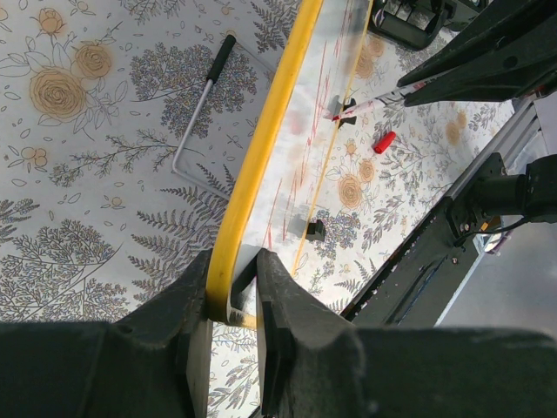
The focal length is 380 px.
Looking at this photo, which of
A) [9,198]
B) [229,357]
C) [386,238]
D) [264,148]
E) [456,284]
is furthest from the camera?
[456,284]

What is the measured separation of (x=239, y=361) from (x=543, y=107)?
2.674 ft

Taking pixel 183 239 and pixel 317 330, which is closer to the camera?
pixel 317 330

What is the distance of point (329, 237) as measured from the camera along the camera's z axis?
43.8 cm

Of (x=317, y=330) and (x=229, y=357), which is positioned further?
(x=229, y=357)

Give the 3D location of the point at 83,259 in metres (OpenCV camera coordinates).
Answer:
(-0.151, 0.039, 0.275)

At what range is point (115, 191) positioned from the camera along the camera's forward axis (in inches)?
11.55

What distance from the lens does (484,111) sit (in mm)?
687

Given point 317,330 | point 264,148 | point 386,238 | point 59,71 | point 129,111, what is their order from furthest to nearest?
point 386,238
point 129,111
point 59,71
point 264,148
point 317,330

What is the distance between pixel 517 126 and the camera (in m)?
0.76

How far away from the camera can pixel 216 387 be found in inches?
13.33

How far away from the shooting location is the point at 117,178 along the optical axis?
295 mm

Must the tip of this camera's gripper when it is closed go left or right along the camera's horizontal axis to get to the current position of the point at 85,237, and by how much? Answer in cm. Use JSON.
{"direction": "left", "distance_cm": 13.4}

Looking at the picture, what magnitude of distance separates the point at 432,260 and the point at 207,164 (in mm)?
378

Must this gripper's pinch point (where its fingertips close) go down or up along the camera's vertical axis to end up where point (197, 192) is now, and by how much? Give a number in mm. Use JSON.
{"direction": "up", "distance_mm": 36}

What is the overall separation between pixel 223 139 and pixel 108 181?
0.12m

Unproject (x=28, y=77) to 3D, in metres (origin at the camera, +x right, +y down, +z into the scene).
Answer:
(-0.185, -0.097, 0.259)

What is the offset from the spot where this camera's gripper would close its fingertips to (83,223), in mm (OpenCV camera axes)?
(-135, -9, 129)

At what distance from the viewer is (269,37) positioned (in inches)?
15.80

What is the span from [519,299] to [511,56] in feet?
2.02

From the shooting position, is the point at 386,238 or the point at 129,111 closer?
the point at 129,111

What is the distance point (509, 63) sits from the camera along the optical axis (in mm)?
251

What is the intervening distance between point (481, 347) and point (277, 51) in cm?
41.5

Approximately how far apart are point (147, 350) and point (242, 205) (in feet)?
0.20

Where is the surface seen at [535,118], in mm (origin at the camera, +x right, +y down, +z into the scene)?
(531, -187, 823)

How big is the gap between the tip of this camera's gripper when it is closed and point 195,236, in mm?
196

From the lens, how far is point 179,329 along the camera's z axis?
0.07 metres
